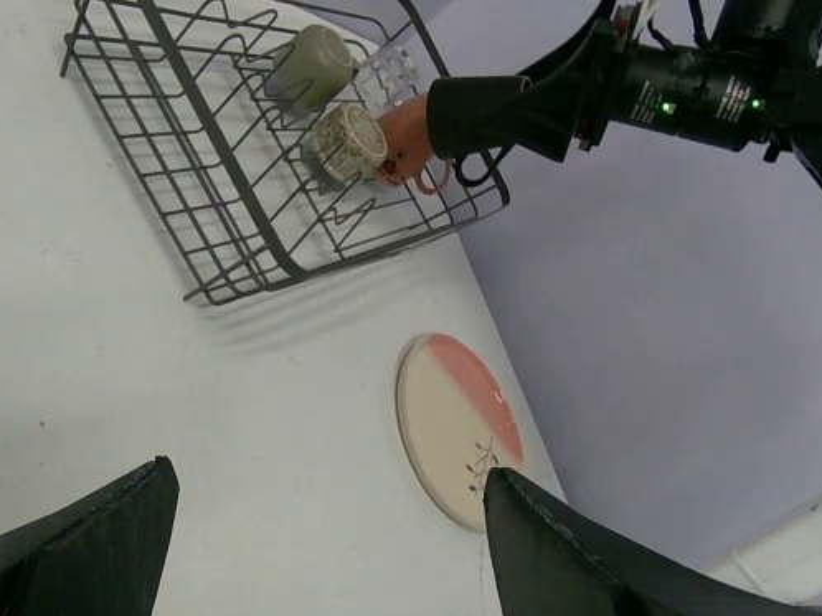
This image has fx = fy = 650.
- What is the distance between the camera and the cup at column 314, row 65?
(A) 289 millimeters (B) 580 millimeters
- B
- Can you tell whether the cup at column 314, row 65 is broader than 100 millimeters?
(A) No (B) Yes
- A
